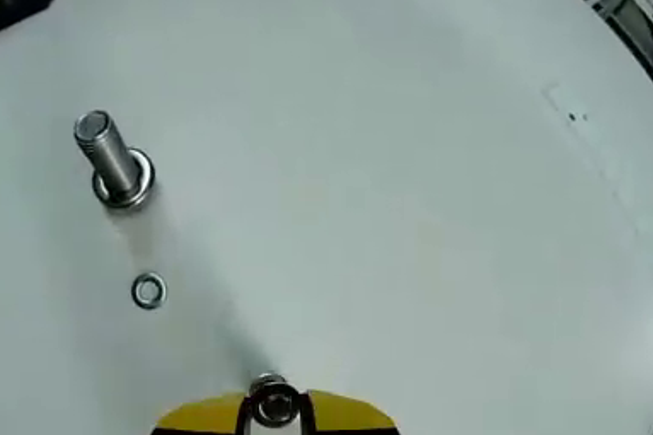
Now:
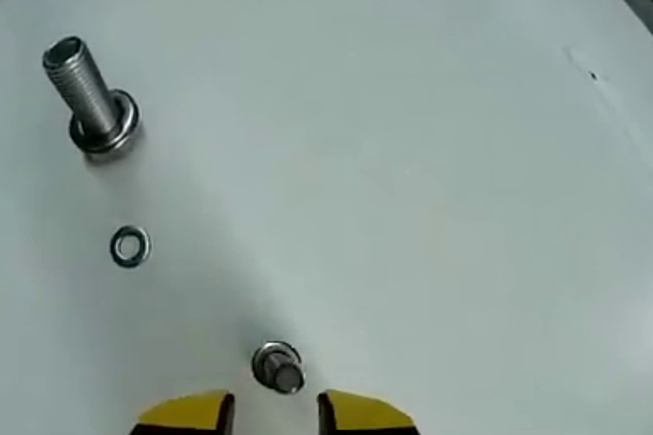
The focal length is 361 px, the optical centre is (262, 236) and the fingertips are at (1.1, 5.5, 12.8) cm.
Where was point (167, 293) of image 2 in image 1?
[180, 333]
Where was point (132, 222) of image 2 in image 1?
[150, 270]
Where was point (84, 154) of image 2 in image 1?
[105, 207]
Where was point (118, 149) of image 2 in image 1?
[137, 204]
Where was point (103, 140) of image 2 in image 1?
[123, 196]
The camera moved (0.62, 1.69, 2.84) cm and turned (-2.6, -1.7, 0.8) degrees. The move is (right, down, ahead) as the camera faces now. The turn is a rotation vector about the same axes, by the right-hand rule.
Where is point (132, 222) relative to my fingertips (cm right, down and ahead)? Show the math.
In image 1: (150, 270)
Lens distortion: small
Corrected for the turn = (150, 270) rotated by (2.6, 1.7, -0.8) degrees = (162, 255)
Parallax in y = 255 - 222 = 33 px
Pixels from centre = 255 - 236 = 19 px
Depth = (focal length * move down - pixels from centre * move ahead) / parallax = (361 * 1.69 - 19 * 2.84) / 33 = (610.09 - 53.96) / 33 = 556.13 / 33 = 16.9 cm
Right of the camera ≈ -6.4 cm
Down from the camera ≈ -0.7 cm
From the fingertips = (right, down, depth) - fingertips = (-6.4, -0.7, 16.9) - (1.1, 5.5, 12.8) = (-7.5, -6.2, 4.1) cm
If I closed now, would that point be between the fingertips? no
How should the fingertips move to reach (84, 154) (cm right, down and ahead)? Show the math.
In image 1: (105, 207)
Lens distortion: too large to triangulate
Estimated depth ≈ 17.0 cm
Right of the camera ≈ -9.4 cm
Down from the camera ≈ -4.4 cm
From the fingertips = (right, down, depth) - fingertips = (-9.4, -4.4, 17.0) - (1.1, 5.5, 12.8) = (-10.5, -9.9, 4.2) cm
If I closed now, would that point be between the fingertips? no
